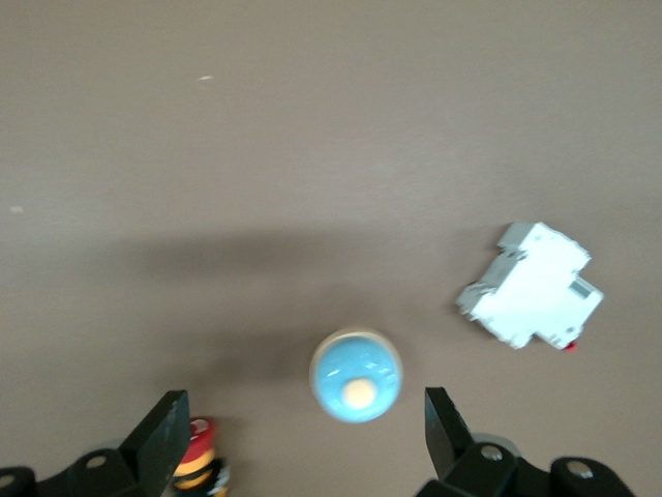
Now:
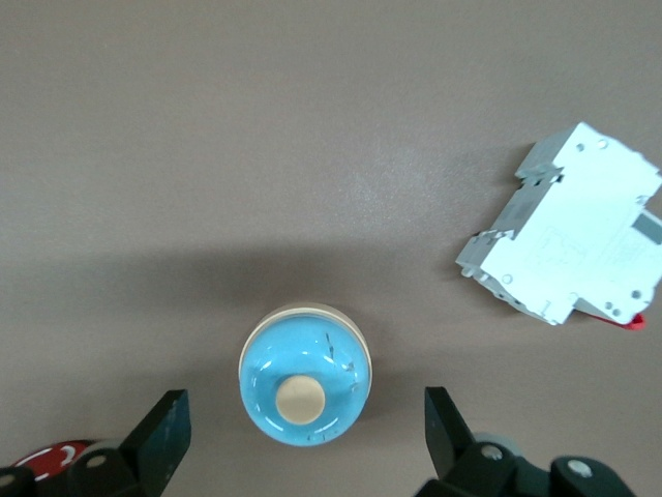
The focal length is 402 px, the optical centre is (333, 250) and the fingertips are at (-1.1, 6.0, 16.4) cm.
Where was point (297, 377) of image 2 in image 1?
[356, 379]
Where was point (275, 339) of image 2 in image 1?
[341, 353]
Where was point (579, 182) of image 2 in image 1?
[537, 260]
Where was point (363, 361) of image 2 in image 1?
[396, 369]
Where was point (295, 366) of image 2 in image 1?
[355, 372]
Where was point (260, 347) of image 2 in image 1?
[330, 357]
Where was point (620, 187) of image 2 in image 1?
[561, 263]
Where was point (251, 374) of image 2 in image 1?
[325, 375]
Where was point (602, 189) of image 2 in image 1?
[551, 264]
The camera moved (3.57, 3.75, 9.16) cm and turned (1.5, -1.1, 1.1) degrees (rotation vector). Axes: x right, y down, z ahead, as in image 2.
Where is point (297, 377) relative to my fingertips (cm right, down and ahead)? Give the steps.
In image 1: (356, 379)
Lens distortion: small
Corrected for the turn = (356, 379) rotated by (-1.5, 1.1, -1.1) degrees = (367, 390)
Disparity in x = 367 - 297 = 70 px
Pixels from centre = 367 - 333 = 34 px
Depth = (focal length × move right - pixels from centre × move ahead) / disparity = (402 × 3.57 - 34 × 9.16) / 70 = (1435.14 - 311.44) / 70 = 1123.7 / 70 = 16.1 cm
Right of the camera = (x - centre x) × depth / focal length = (297 - 333) × 16.1 / 402 = -1.4 cm
Down from the camera = (y - centre y) × depth / focal length = (377 - 250) × 16.1 / 402 = 5.1 cm
Offset = (right, down, depth) - fingertips = (-1.4, 5.1, 16.1) - (-1.1, 6.0, 16.4) = (-0.3, -0.9, -0.3) cm
Between the fingers? yes
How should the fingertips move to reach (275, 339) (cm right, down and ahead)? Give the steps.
In image 1: (341, 353)
Lens distortion: small
Corrected for the turn = (341, 353) rotated by (-1.5, 1.1, -1.1) degrees = (351, 364)
Disparity in x = 351 - 275 = 76 px
Pixels from centre = 351 - 333 = 18 px
Depth = (focal length × move right - pixels from centre × move ahead) / disparity = (402 × 3.57 - 18 × 9.16) / 76 = (1435.14 - 164.88) / 76 = 1270.26 / 76 = 16.7 cm
Right of the camera = (x - centre x) × depth / focal length = (275 - 333) × 16.7 / 402 = -2.4 cm
Down from the camera = (y - centre y) × depth / focal length = (339 - 250) × 16.7 / 402 = 3.7 cm
Offset = (right, down, depth) - fingertips = (-2.4, 3.7, 16.7) - (-1.1, 6.0, 16.4) = (-1.3, -2.3, 0.3) cm
Between the fingers? no
